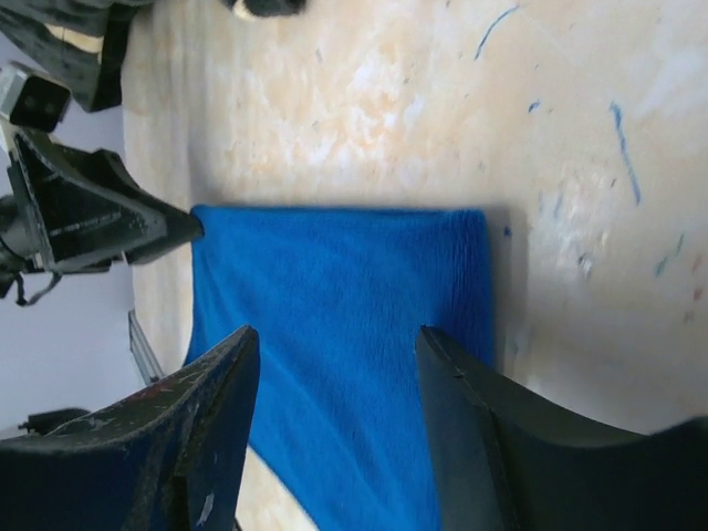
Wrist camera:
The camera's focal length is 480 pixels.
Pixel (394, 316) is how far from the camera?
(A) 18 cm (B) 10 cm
A
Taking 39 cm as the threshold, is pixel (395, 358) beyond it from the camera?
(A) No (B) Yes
A
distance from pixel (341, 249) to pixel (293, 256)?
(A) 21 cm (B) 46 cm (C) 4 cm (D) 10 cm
C
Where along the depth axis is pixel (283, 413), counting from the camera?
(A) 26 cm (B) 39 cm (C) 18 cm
A
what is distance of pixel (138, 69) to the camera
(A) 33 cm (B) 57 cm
B
